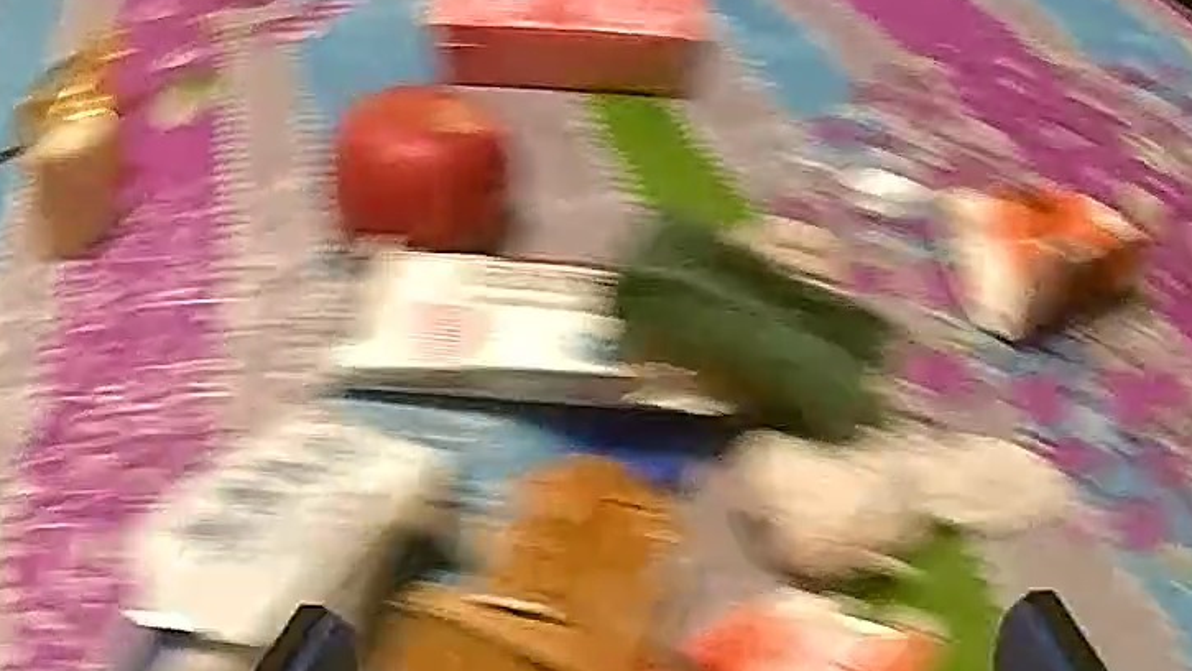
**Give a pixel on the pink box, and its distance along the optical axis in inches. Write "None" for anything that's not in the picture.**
(566, 37), 18.9 inches

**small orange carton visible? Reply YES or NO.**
YES.

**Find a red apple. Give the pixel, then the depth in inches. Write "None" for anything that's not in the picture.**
(423, 168), 14.1 inches

